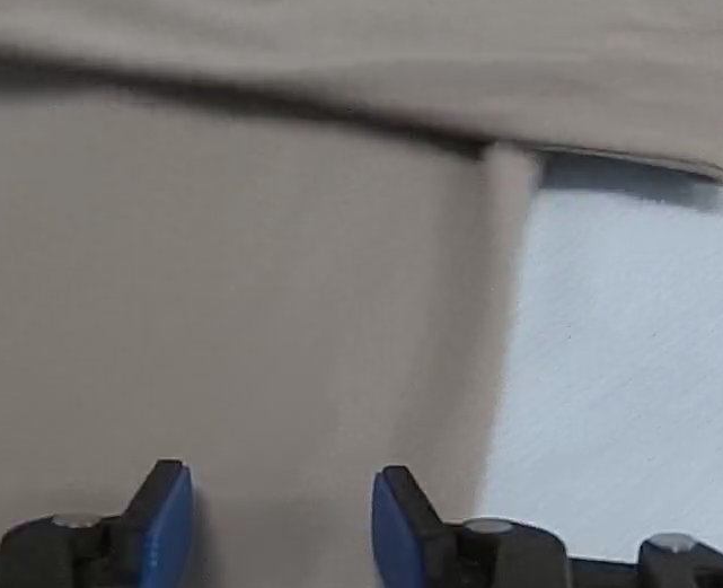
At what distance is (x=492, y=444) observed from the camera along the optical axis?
0.607 feet

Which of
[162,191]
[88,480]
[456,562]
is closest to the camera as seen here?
[456,562]

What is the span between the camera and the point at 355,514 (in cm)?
17.2

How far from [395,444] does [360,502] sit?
1.5 cm

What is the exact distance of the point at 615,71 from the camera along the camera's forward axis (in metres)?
0.219

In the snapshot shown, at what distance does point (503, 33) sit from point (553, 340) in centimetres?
8.5

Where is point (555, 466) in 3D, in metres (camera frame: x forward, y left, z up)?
(0.185, -0.044, -0.039)

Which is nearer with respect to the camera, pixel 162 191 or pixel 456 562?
pixel 456 562

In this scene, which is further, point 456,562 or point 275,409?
point 275,409

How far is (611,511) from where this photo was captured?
183 mm

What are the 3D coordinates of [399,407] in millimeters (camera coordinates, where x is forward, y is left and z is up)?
(182, -8, -25)

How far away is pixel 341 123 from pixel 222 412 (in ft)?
0.253

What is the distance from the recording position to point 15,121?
195mm

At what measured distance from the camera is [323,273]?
0.191 meters

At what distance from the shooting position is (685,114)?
217mm

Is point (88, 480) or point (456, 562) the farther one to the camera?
point (88, 480)

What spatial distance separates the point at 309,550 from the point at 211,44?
0.415 feet

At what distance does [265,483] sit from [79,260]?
6.6cm

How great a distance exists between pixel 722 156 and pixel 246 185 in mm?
127

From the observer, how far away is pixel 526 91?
0.696 ft

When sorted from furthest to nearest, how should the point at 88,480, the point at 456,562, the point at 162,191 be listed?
the point at 162,191 > the point at 88,480 > the point at 456,562

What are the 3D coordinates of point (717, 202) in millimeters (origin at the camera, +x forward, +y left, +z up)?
(217, -98, 25)

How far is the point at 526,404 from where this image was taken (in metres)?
0.190
